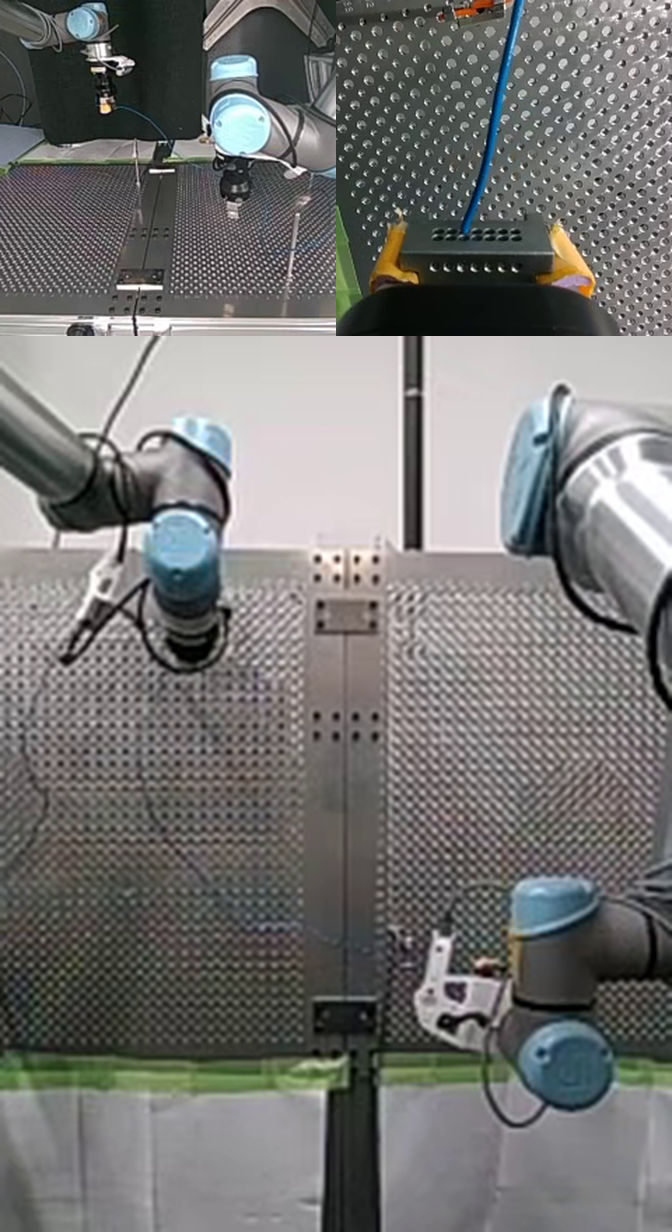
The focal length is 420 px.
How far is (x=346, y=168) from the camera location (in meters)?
0.423

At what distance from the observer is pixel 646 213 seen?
0.446 metres

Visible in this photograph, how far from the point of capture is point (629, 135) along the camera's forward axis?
1.363 feet

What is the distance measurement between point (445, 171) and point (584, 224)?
0.156m

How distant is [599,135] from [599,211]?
8.3cm

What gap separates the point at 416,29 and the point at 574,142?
0.595ft

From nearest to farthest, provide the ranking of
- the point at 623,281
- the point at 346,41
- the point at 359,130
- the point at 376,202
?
the point at 346,41 → the point at 359,130 → the point at 376,202 → the point at 623,281

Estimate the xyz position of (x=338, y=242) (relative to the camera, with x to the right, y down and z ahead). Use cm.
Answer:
(-18.4, 8.3, 45.4)

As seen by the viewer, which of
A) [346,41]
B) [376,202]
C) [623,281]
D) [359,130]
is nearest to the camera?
[346,41]

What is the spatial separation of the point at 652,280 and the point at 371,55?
376 mm

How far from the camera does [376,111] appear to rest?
0.403 m

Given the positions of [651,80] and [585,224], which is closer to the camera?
[651,80]

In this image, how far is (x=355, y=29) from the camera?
1.235ft

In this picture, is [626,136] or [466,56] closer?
[466,56]

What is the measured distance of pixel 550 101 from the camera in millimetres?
403

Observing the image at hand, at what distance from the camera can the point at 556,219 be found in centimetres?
44.7

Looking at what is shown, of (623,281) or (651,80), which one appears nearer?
(651,80)

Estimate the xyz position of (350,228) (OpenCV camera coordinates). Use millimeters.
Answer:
(-167, 67, 448)

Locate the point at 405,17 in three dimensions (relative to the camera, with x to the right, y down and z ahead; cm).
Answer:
(-8.8, -13.4, 37.4)

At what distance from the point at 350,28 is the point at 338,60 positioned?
1.26 inches

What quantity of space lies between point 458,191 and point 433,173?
0.106 ft

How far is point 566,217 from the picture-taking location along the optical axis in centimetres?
44.6

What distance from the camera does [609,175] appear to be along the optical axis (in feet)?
1.412
